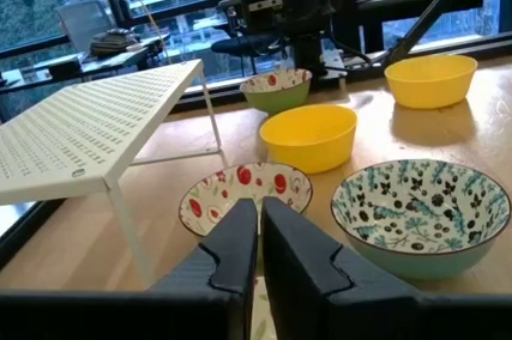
The mini bowl at x=421, y=210 would fall on which page of a book spread, right or left, if the image is printed as-is?
Right
Would cropping away the left half of the photo leave the mini bowl at x=421, y=210 in it?
Yes
